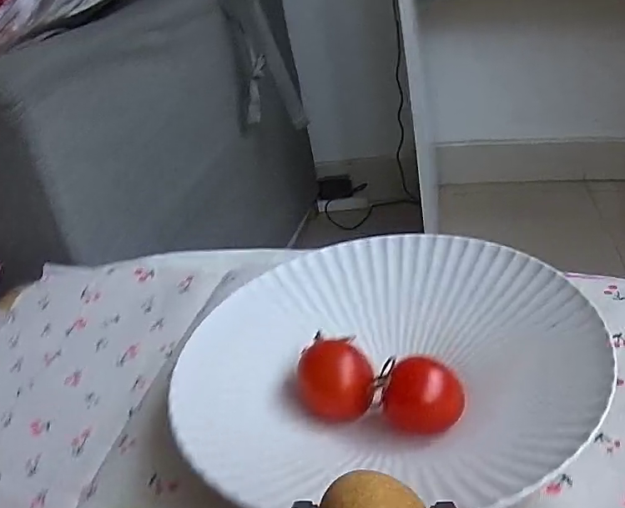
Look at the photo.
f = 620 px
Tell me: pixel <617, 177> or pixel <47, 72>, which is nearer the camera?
Pixel <47, 72>
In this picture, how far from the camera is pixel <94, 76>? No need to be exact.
55 cm
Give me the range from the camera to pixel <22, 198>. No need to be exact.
49 cm
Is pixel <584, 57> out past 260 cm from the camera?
Nope
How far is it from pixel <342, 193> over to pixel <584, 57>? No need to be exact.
59 cm
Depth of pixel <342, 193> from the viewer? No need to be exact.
130 cm
